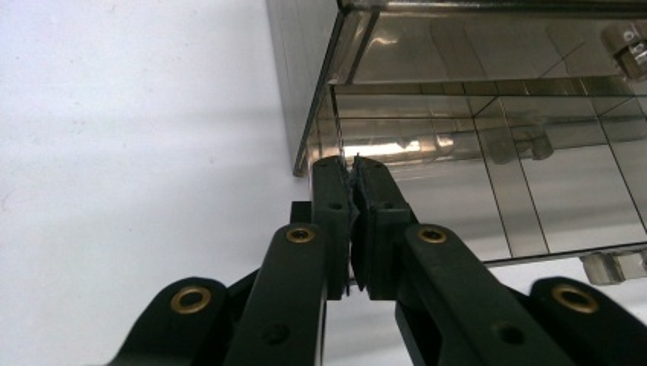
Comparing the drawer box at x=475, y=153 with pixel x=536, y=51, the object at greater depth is the drawer box at x=475, y=153.
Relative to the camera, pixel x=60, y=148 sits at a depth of 14.8 cm.
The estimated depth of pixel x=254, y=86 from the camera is 17.9 cm.
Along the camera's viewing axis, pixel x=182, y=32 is 18.2 cm out.
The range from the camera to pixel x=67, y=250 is 13.2 cm.
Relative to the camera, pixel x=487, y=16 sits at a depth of 8.1 cm.
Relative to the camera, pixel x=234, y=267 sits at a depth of 14.2 cm.
